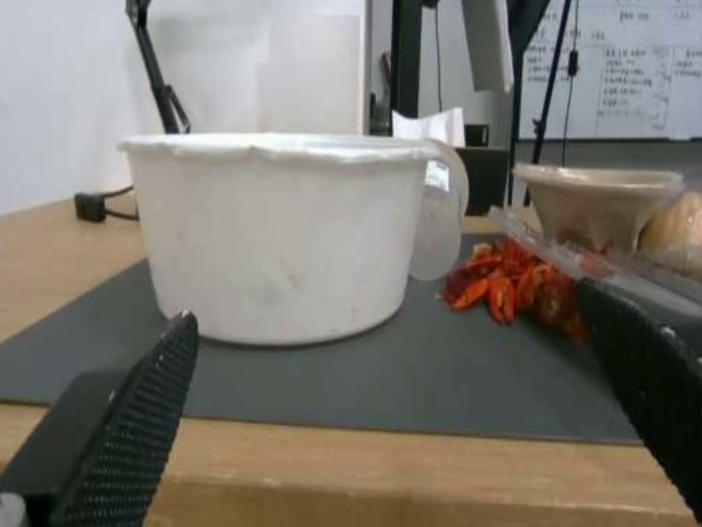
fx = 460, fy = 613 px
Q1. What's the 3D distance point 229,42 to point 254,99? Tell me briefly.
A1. Approximately 81 millimeters.

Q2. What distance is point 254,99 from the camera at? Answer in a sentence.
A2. It's roughly 791 millimeters from the lens.

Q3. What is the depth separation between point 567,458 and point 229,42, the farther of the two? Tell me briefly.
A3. by 585 millimeters

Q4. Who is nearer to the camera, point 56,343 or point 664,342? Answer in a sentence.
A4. Point 664,342 sits closer.

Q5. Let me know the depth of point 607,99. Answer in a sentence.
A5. It's roughly 2470 millimeters from the lens.

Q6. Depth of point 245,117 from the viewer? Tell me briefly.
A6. Close to 799 millimeters.

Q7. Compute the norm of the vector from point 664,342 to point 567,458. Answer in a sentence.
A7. They're about 124 millimeters apart.

